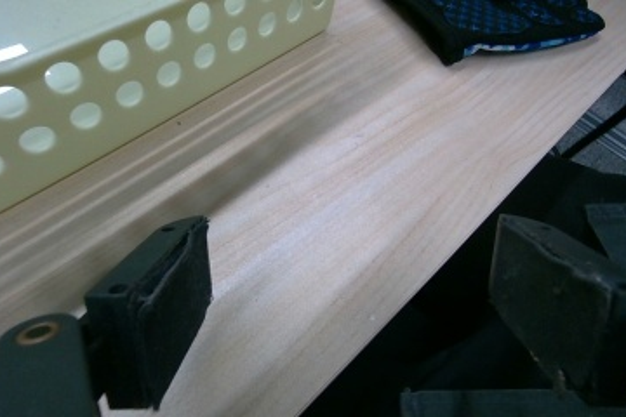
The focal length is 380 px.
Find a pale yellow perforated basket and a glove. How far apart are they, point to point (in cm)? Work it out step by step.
Pale yellow perforated basket: pixel (77, 72), depth ≈ 10.2 cm
Glove: pixel (466, 26), depth ≈ 18.1 cm
Difference in the image plane ≈ 14.6 cm
Depth difference = 18.1 - 10.2 = 7.9 cm
Straight-line distance = √(difference in the image plane² + depth difference²) = √(14.6² + 7.9²) = 16.6 cm
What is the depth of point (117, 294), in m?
0.063
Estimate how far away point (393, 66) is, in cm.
17.9
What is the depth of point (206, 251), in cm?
9.1
